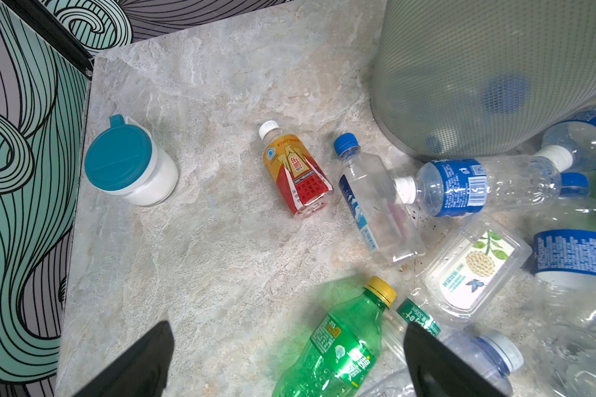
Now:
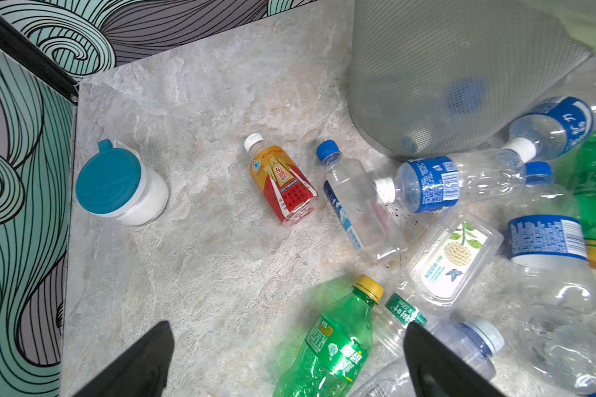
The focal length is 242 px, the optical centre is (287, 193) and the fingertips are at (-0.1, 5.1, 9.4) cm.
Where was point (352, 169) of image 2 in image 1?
[370, 165]
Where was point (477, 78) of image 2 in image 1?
[522, 74]
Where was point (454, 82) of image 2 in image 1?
[495, 77]
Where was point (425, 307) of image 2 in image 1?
[439, 316]
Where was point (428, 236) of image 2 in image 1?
[448, 242]
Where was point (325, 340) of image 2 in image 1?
[332, 341]
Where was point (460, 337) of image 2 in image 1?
[474, 351]
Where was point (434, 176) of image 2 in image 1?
[460, 180]
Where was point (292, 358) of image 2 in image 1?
[295, 356]
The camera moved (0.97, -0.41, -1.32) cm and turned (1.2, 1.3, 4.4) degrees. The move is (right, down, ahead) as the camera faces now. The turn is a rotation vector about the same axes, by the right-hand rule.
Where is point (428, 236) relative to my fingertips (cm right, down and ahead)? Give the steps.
Match in image 1: (448, 242)
Lens distortion: small
With the camera's turn undone = (448, 242) rotated by (-1.2, -1.3, -4.4) degrees = (444, 234)
Disparity in x = 444 - 428 = 16 px
Pixels from centre = 444 - 287 = 157 px
Depth = (focal length · move right - pixels from centre · move ahead) / disparity = (242 · 0.97 - 157 · (-1.32)) / 16 = (234.74 - (-207.24)) / 16 = 441.98 / 16 = 27.6 cm
Right of the camera ≈ 16.1 cm
Down from the camera ≈ 4.6 cm
Offset = (right, down, depth) - fingertips = (16.1, 4.6, 27.6) - (-0.1, 5.1, 9.4) = (16.2, -0.5, 18.2) cm
Would the fingertips close on that exact spot? no
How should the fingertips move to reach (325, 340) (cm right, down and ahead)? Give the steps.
Match in image 1: (332, 341)
Lens distortion: small
With the camera's turn undone = (332, 341) rotated by (-1.2, -1.3, -4.4) degrees = (338, 344)
Disparity in x = 338 - 325 = 13 px
Pixels from centre = 338 - 287 = 51 px
Depth = (focal length · move right - pixels from centre · move ahead) / disparity = (242 · 0.97 - 51 · (-1.32)) / 13 = (234.74 - (-67.32)) / 13 = 302.06 / 13 = 23.2 cm
Right of the camera ≈ 3.6 cm
Down from the camera ≈ 13.2 cm
Offset = (right, down, depth) - fingertips = (3.6, 13.2, 23.2) - (-0.1, 5.1, 9.4) = (3.7, 8.1, 13.8) cm
Would the fingertips close on that exact spot? no
